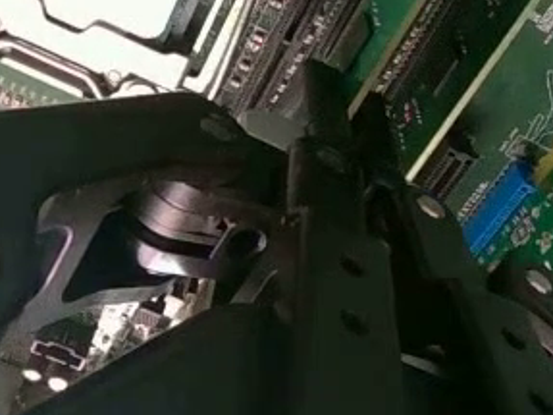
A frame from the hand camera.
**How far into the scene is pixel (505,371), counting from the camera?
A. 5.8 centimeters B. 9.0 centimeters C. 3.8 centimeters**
B.

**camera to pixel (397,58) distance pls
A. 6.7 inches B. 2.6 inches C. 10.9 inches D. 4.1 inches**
A.

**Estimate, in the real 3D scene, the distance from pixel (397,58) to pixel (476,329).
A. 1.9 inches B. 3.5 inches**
B.

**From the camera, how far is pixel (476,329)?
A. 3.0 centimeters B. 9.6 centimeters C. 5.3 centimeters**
B.

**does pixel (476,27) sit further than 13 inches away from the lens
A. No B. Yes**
A.

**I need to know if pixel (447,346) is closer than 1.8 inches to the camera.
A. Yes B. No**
B.

